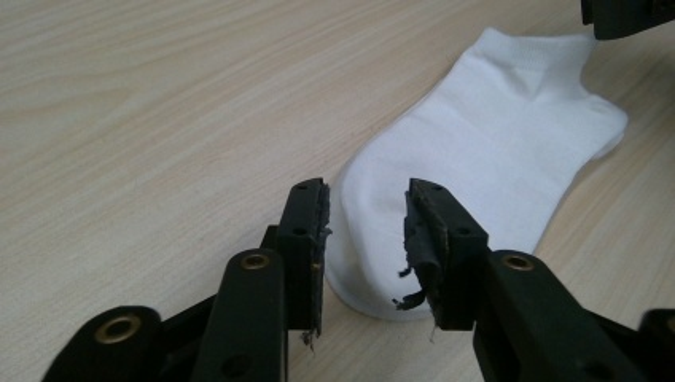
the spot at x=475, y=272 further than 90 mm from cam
no
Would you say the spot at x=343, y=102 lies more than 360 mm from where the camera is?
no
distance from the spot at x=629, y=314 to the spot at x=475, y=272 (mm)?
123 mm
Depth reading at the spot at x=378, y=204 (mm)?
141 mm
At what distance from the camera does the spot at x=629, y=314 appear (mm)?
145 mm
